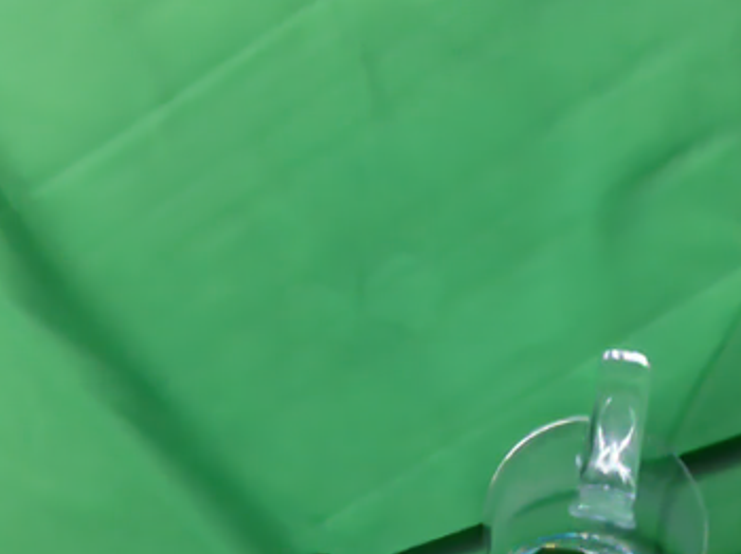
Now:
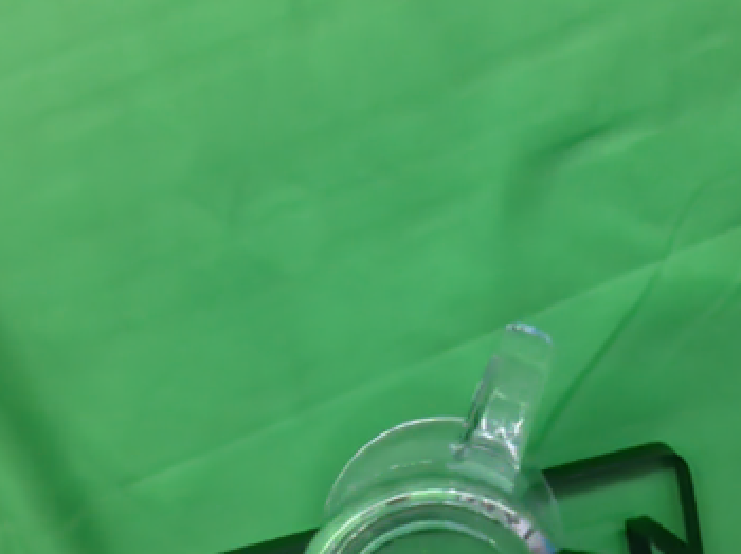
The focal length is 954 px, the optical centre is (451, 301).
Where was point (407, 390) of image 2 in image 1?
[540, 412]
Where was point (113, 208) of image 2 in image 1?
[257, 303]
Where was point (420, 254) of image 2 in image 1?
[529, 293]
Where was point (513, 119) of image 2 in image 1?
[595, 155]
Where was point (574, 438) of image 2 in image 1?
[704, 430]
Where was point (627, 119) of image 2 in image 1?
[708, 132]
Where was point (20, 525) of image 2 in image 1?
out of view
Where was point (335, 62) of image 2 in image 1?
[421, 139]
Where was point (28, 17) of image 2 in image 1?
[155, 159]
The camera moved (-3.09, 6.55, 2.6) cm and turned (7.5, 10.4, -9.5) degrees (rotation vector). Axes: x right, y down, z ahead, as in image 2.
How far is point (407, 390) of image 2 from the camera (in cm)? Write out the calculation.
Same point in image 1: (540, 412)
Lens distortion: small
Without the rotation = (540, 412) rotated by (-7.5, -10.4, 9.5) degrees = (336, 540)
Shift in y = 540 - 390 = 150 px
Pixels from centre = 540 - 301 = 239 px
Depth = (focal length × move down - pixels from centre × move ahead) / shift = (954 × 6.55 - 239 × 2.6) / 150 = (6248.7 - 621.4) / 150 = 5627.3 / 150 = 37.5 cm
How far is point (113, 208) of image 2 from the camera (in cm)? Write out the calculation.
Same point in image 1: (257, 303)
Lens distortion: small
Without the rotation = (257, 303) rotated by (-7.5, -10.4, 9.5) degrees = (58, 383)
Shift in y = 383 - 208 = 175 px
Pixels from centre = 383 - 301 = 82 px
Depth = (focal length × move down - pixels from centre × move ahead) / shift = (954 × 6.55 - 82 × 2.6) / 175 = (6248.7 - 213.2) / 175 = 6035.5 / 175 = 34.5 cm
